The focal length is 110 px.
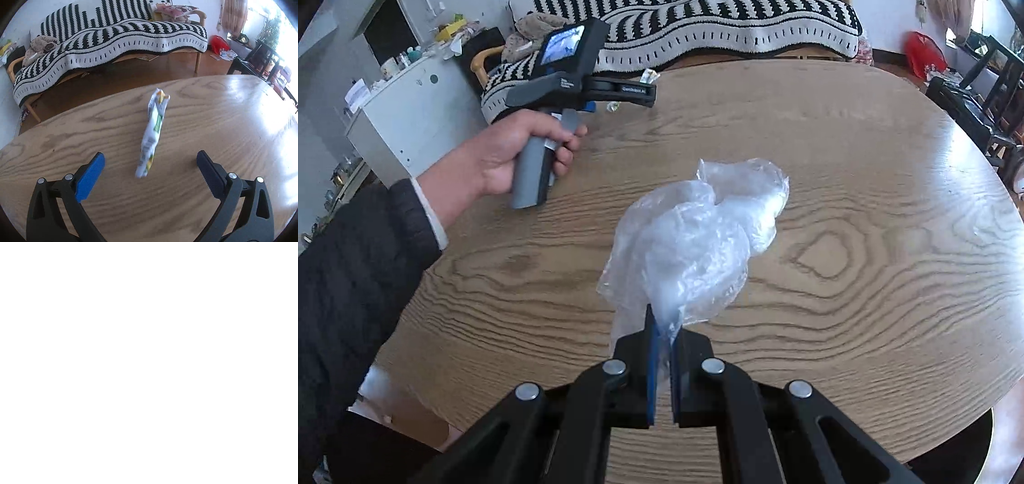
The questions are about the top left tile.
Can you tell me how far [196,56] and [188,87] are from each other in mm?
1566

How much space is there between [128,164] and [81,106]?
12.7 cm

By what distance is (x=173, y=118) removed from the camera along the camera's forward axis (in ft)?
0.48

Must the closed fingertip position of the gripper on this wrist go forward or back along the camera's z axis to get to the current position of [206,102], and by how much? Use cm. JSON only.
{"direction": "forward", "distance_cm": 3.5}

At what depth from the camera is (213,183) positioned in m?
0.07

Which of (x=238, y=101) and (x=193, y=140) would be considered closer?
(x=193, y=140)

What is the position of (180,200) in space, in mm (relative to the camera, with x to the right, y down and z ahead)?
(30, 78, 90)

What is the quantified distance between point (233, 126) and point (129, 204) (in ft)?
0.56

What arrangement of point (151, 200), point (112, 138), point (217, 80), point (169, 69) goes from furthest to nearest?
point (169, 69), point (217, 80), point (112, 138), point (151, 200)

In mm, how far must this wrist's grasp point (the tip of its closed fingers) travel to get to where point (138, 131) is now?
26

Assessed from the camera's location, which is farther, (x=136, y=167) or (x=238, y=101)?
(x=238, y=101)

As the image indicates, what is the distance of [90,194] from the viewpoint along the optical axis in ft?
0.30

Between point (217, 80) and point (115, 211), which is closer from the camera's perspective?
point (115, 211)

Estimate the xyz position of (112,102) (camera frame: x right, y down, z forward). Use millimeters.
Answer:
(-58, -28, 167)

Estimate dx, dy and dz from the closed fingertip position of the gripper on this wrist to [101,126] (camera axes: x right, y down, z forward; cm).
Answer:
(-6.2, -2.7, 1.2)

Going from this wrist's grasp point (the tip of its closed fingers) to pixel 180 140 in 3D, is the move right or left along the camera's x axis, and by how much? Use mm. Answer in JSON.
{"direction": "right", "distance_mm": 36}

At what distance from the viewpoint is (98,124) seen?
144mm

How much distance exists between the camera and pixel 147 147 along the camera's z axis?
0.11m

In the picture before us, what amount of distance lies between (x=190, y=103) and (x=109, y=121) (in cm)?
11.8

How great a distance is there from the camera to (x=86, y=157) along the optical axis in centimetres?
11.7

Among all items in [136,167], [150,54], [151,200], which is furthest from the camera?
[150,54]

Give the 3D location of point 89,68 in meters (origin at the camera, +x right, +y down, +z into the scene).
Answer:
(-0.364, -0.320, 0.571)

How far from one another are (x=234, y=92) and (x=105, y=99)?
0.810ft

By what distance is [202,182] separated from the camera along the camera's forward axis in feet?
0.32

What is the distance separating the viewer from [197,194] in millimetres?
92

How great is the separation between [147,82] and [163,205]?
0.96m

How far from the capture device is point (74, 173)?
0.341ft
